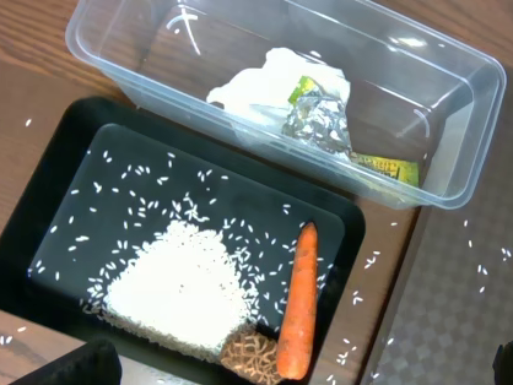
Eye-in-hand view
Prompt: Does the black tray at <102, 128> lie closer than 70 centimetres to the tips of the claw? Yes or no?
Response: Yes.

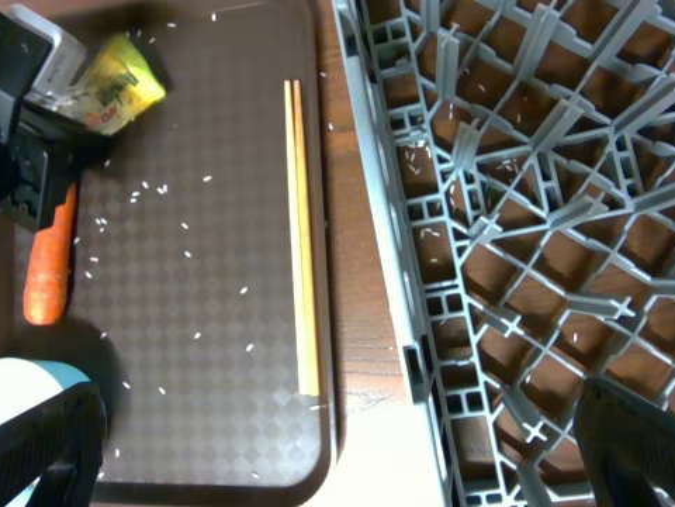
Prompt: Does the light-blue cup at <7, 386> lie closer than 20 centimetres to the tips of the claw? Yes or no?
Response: No.

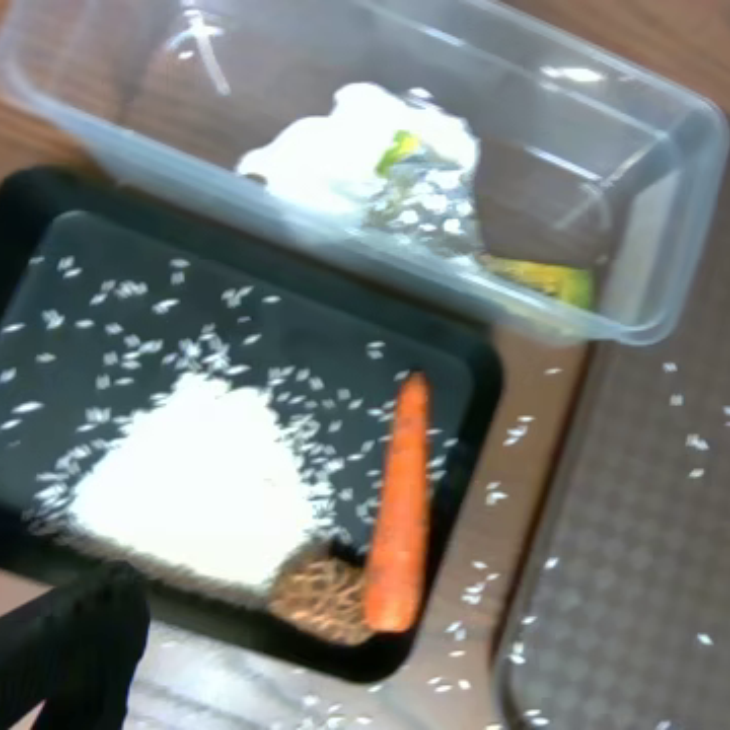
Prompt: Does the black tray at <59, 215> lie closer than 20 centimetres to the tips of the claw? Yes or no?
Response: No.

